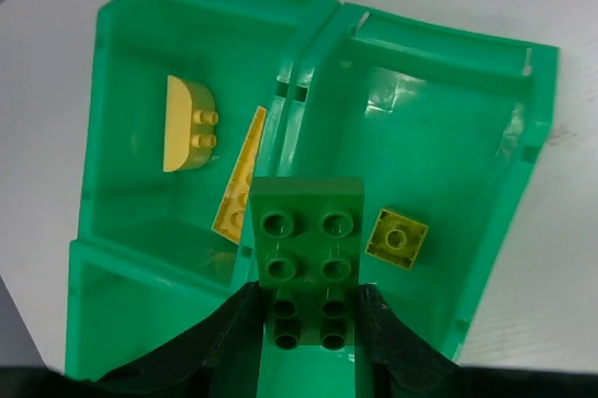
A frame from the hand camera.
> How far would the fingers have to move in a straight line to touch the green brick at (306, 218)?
3.7 cm
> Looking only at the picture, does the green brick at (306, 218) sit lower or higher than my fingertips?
higher
